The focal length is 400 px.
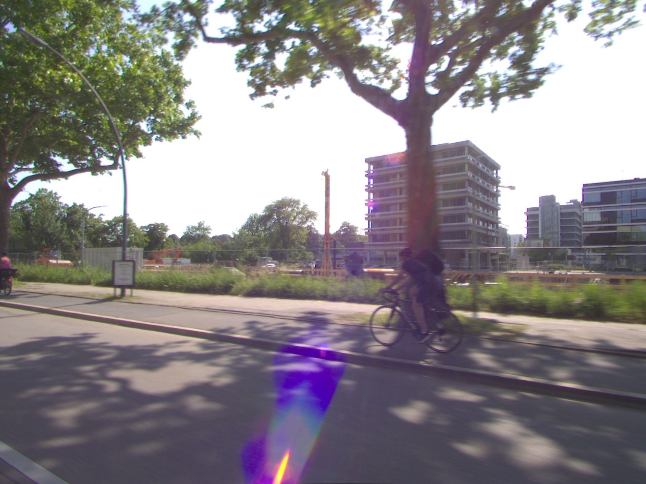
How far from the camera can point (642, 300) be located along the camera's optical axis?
30.9 feet

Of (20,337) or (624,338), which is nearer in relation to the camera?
(624,338)

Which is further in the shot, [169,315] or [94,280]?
[94,280]

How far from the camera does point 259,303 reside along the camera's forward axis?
13167mm

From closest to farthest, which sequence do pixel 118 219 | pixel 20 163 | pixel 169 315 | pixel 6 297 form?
pixel 169 315, pixel 6 297, pixel 20 163, pixel 118 219

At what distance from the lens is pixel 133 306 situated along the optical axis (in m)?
13.0

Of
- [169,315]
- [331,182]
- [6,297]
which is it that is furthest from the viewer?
[331,182]

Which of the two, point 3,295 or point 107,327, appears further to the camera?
point 3,295

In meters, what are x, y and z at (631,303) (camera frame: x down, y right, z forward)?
(1.48, 7.78, 9.57)

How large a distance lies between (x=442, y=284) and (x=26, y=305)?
13897 mm

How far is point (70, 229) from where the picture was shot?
233 feet

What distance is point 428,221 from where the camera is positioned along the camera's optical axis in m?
8.39

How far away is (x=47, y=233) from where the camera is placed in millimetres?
65884

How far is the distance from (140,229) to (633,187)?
96339mm

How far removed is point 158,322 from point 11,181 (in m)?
23.6

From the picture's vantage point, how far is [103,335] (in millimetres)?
8705

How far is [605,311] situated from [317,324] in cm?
709

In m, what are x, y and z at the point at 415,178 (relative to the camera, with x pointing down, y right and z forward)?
(-1.31, 2.01, 8.52)

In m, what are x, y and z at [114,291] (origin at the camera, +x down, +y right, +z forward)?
(2.13, -9.22, 18.08)

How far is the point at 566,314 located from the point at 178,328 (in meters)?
9.33

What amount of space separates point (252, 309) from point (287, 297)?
10.9ft

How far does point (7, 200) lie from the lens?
22902 mm

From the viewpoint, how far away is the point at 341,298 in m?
13.4
